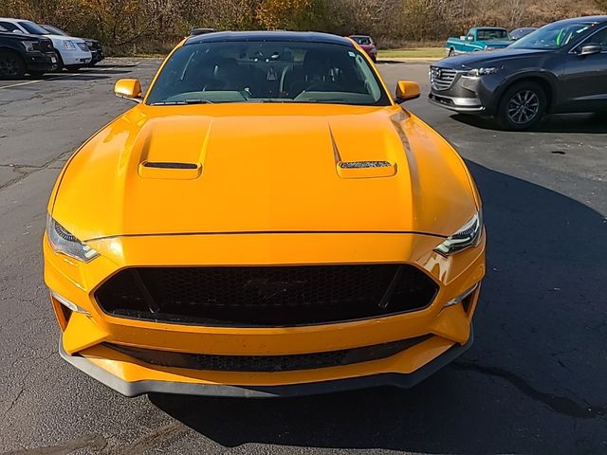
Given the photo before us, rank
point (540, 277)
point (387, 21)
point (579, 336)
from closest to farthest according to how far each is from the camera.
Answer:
point (579, 336), point (540, 277), point (387, 21)

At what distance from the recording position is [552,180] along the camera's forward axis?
19.3 ft

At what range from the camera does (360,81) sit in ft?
12.2

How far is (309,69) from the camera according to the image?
3750 millimetres

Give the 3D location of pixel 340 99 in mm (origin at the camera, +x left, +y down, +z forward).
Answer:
(-243, -833, 3498)

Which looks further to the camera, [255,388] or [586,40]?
[586,40]

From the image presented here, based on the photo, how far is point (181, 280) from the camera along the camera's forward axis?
6.54 ft

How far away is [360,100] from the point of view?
3510 mm

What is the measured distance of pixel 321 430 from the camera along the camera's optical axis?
7.56 feet

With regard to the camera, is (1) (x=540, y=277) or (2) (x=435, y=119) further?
(2) (x=435, y=119)

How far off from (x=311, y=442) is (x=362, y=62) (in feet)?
8.93

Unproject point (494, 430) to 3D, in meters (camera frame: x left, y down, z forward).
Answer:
(-0.83, 0.88, 2.33)

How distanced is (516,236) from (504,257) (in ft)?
1.55

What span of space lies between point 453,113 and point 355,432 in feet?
29.7

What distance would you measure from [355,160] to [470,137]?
20.3ft

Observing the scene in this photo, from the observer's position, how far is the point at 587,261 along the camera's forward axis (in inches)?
154

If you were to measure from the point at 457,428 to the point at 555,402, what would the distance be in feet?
1.72

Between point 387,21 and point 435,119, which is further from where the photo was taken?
point 387,21

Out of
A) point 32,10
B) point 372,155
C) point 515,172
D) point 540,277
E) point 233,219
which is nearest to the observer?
point 233,219

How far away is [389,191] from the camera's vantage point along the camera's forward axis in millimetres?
2209

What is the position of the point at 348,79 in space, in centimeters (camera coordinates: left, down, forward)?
(-31, -102, 371)

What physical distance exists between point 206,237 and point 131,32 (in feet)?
103

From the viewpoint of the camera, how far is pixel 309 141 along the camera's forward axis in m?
2.60
